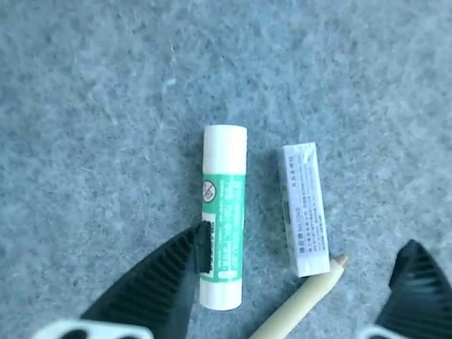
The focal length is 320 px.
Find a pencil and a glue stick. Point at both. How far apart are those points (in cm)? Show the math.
Pencil: at (304, 300), depth ~ 15.1 cm
Glue stick: at (224, 234), depth ~ 13.9 cm
Offset across the image ~ 5.0 cm
Depth offset = 15.1 - 13.9 = 1.2 cm
Distance = sqrt(offset across the image**2 + depth offset**2) = sqrt(5.0**2 + 1.2**2) = 5.1 cm
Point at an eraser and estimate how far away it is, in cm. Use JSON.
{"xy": [305, 207], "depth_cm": 14.3}
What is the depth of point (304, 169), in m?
0.143
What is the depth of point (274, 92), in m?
0.158
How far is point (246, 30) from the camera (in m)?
0.157
